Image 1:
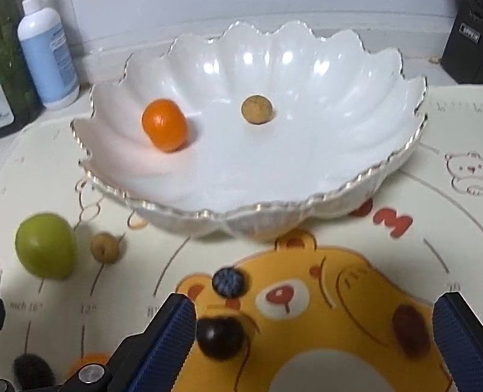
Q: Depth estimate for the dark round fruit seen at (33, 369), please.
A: 0.180 meters.
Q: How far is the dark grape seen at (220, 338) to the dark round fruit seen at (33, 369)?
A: 0.120 meters.
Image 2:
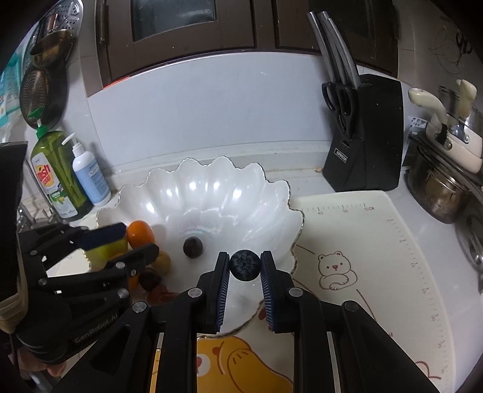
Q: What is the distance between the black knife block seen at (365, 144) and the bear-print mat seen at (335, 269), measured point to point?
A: 0.199 meters.
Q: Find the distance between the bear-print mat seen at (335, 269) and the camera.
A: 0.213 meters.
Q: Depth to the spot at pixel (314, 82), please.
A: 0.279 meters.
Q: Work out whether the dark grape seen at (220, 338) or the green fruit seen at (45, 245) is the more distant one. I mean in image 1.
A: The green fruit.
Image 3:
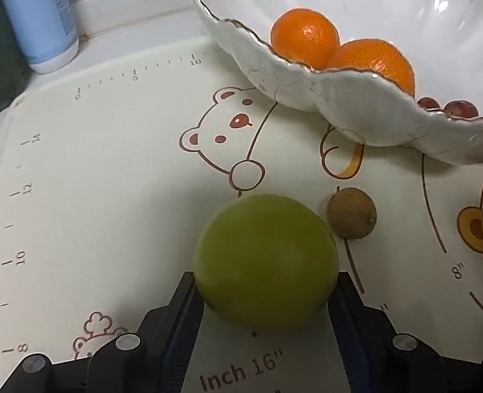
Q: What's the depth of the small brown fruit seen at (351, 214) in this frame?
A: 0.134 meters.
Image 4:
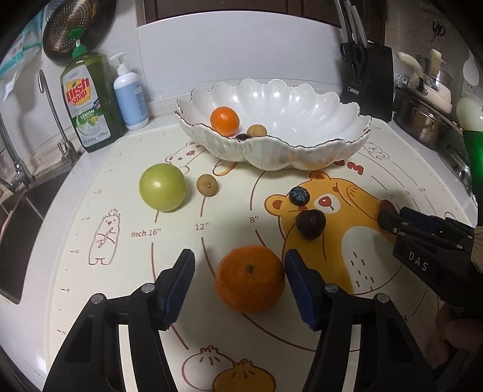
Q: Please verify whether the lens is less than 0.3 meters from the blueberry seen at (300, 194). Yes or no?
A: Yes.
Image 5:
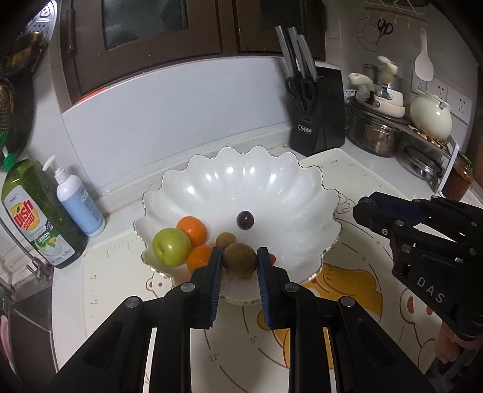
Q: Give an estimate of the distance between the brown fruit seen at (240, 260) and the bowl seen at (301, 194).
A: 0.219 meters.
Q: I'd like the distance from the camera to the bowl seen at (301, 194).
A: 0.295 meters.
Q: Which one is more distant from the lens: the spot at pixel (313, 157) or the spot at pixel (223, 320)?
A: The spot at pixel (313, 157).
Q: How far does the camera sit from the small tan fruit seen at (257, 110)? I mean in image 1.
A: 0.340 meters.
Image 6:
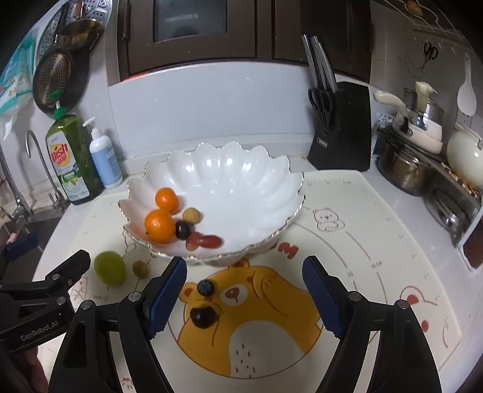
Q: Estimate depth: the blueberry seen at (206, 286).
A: 0.201 meters.
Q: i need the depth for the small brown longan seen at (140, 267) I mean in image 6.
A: 0.210 meters.
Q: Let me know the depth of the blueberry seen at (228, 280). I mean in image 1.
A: 0.221 meters.
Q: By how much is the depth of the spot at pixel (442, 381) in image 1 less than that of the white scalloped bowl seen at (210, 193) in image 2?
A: 0.136 meters.
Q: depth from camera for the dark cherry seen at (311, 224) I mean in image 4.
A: 0.145 meters.
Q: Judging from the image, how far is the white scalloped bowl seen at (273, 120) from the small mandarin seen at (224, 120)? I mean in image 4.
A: 0.115 meters.
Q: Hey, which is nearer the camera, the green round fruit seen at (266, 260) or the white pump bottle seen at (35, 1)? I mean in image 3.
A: The green round fruit.
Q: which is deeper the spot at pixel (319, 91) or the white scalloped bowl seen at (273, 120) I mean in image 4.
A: The spot at pixel (319, 91).
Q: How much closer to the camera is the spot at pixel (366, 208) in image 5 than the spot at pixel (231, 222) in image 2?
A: 0.154 meters.
